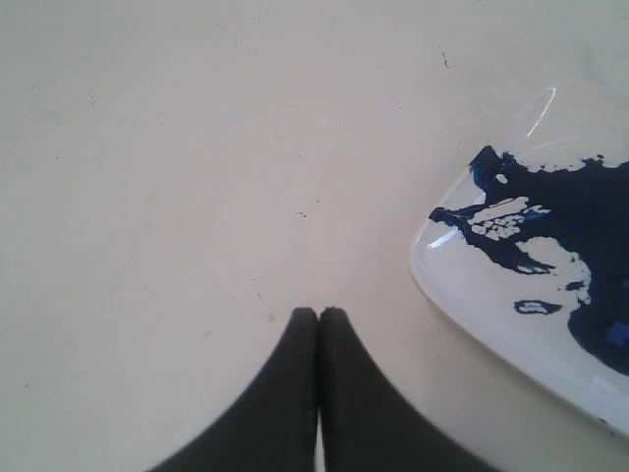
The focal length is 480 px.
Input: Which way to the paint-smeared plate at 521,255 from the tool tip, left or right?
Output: right
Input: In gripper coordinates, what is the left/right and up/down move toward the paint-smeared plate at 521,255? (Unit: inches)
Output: right by 4.7 and down by 1.9
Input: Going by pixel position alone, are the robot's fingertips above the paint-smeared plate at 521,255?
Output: no
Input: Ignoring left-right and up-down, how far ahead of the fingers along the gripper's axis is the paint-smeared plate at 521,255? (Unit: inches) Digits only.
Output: 6.1
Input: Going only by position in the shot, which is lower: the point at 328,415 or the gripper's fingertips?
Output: the point at 328,415
